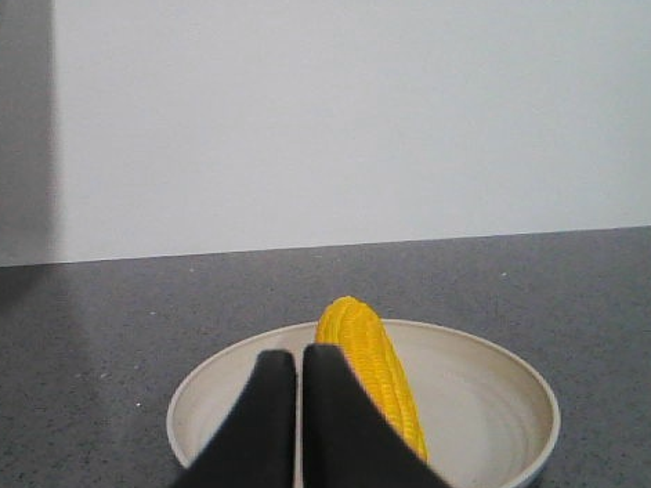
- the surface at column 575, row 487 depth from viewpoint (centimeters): 32
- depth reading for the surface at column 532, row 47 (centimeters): 66
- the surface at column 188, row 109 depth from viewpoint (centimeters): 66
